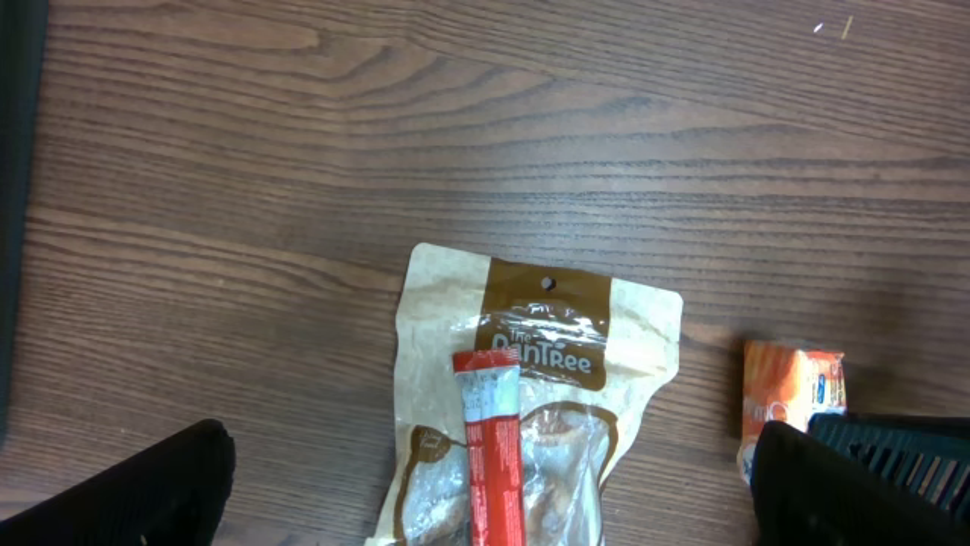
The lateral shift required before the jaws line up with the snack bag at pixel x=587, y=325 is 0.054 meters to the right.
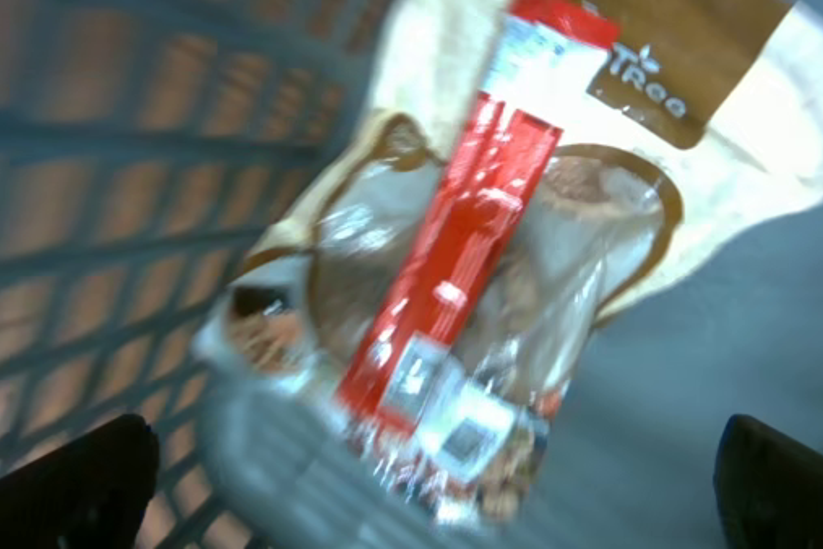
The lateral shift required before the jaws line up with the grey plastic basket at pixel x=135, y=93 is 0.070 meters to the left.
